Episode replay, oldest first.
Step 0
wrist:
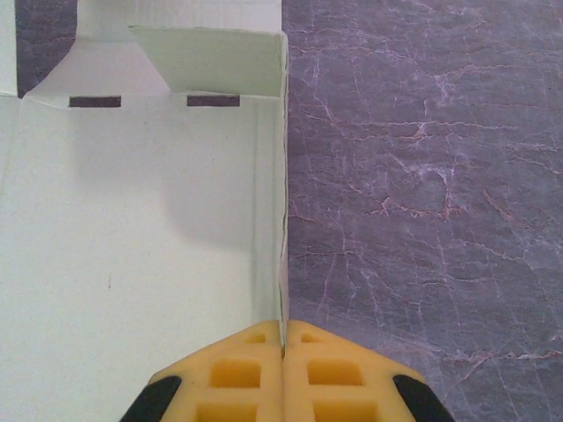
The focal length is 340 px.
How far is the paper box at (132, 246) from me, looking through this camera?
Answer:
roughly 4.7 inches
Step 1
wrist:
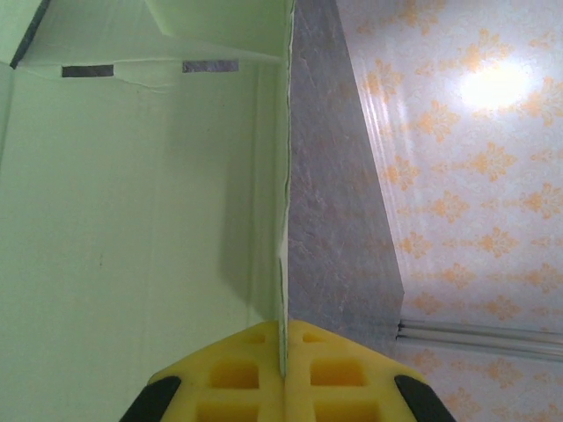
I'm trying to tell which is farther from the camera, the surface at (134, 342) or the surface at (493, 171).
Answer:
the surface at (493, 171)
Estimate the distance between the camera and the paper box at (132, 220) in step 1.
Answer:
roughly 5.8 inches
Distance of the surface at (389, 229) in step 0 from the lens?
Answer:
roughly 6.3 inches
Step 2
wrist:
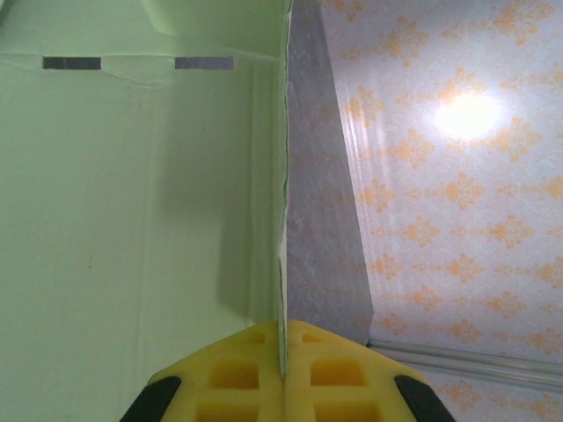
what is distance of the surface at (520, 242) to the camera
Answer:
roughly 19.7 inches
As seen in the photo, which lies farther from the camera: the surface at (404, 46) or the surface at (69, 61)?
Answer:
the surface at (404, 46)
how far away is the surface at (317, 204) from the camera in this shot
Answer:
roughly 16.1 inches
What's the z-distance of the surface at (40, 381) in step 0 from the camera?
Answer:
roughly 4.2 inches
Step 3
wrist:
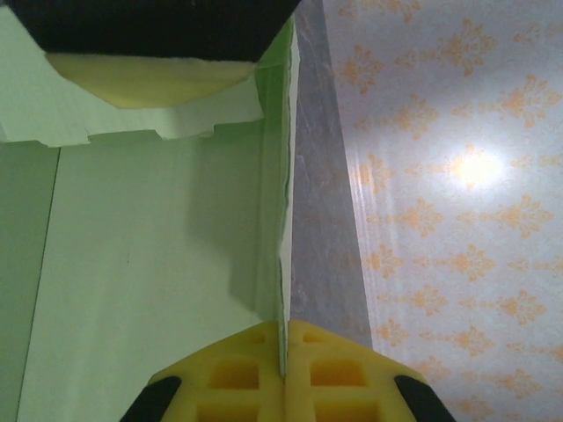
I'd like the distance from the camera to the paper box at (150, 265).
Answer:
roughly 5.8 inches
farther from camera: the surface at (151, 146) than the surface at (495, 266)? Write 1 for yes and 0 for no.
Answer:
0
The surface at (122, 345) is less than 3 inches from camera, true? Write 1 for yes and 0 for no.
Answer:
0
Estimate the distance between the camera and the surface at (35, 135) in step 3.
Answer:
roughly 4.9 inches
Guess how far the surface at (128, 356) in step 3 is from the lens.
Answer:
roughly 5.6 inches
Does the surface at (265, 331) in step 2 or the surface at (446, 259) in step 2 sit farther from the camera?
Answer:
the surface at (446, 259) in step 2
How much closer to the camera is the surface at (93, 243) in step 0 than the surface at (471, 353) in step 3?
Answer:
16.7 inches
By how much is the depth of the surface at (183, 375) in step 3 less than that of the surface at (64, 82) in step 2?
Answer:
3.0 inches
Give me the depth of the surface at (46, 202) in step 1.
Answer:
roughly 5.3 inches
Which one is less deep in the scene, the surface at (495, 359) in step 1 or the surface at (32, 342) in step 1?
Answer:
the surface at (32, 342) in step 1
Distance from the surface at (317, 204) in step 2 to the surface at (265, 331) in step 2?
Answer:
roughly 13.0 inches
